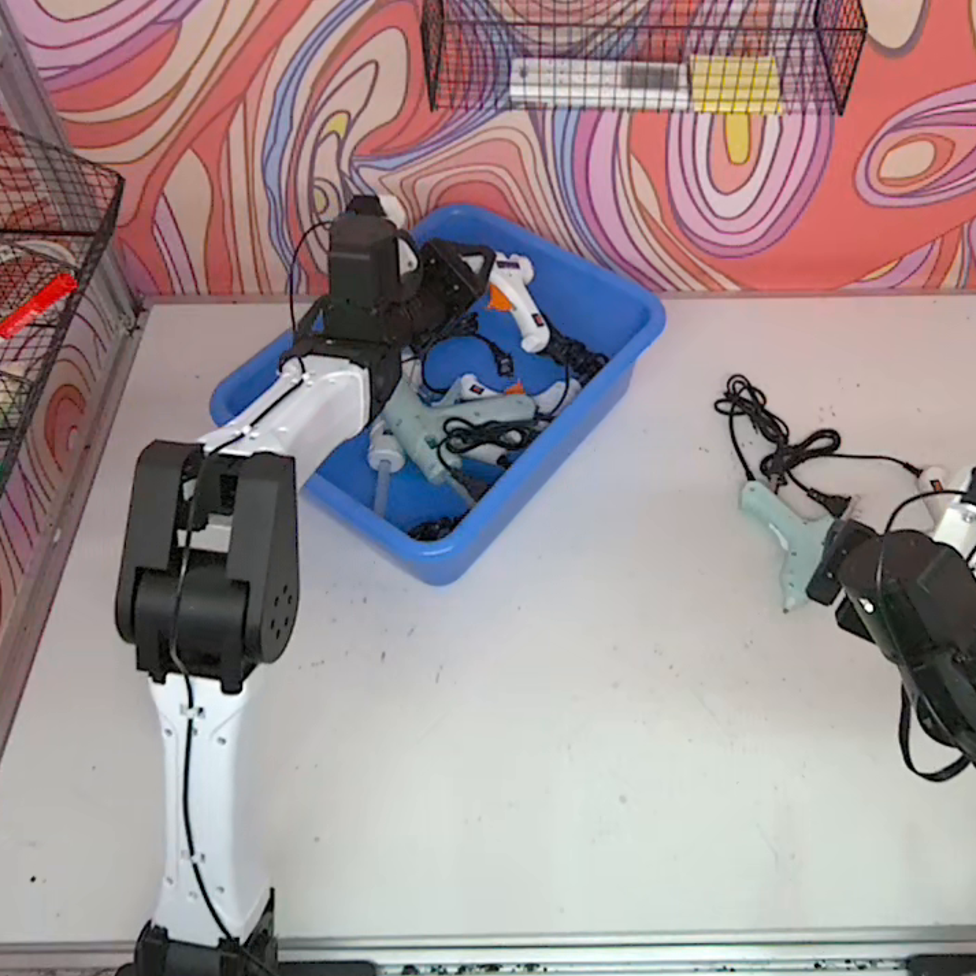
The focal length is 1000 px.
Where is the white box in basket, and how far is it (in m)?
(622, 84), 0.849 m
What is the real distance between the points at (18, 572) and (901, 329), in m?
1.042
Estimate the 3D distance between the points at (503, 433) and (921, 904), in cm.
56.2
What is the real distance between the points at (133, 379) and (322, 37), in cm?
45.5
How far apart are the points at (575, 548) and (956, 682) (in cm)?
49.5
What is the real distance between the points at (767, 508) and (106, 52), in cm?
81.2
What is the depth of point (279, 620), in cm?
61.0
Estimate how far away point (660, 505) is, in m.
1.037
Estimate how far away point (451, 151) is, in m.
1.121
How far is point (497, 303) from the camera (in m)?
1.002
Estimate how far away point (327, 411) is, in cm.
71.8
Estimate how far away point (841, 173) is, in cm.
114.6
